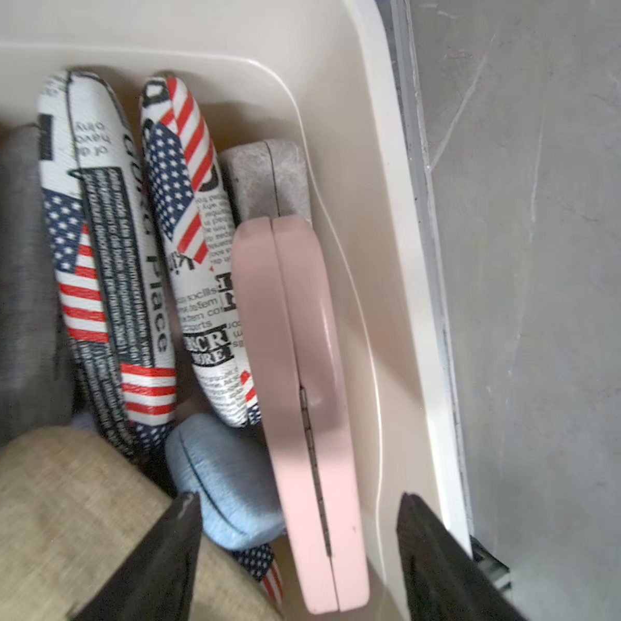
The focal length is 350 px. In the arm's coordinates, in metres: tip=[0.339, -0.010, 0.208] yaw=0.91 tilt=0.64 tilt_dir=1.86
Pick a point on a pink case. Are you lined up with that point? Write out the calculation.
Pink case: pixel (306, 402)
Spot straight below the gripper: (275, 470)
Error right in the picture ≈ 0.008 m
Error up in the picture ≈ 0.022 m
Picture right, in the arm's axes = (cos(yaw), sin(yaw)) = (cos(0.91), sin(0.91)) = (0.614, 0.790)
Picture up, in the arm's axes = (-sin(yaw), cos(yaw)) = (-0.790, 0.614)
Move = error right * picture right + error up * picture up = 0.008 * (0.614, 0.790) + 0.022 * (-0.790, 0.614) = (-0.012, 0.020) m
Target = tip + move = (0.339, -0.010) + (-0.012, 0.020) = (0.327, 0.010) m
Distance to move = sqrt((-0.012)^2 + 0.020^2) = 0.023 m
Lined up (within 0.02 m)? 0.023 >= 0.02, so no
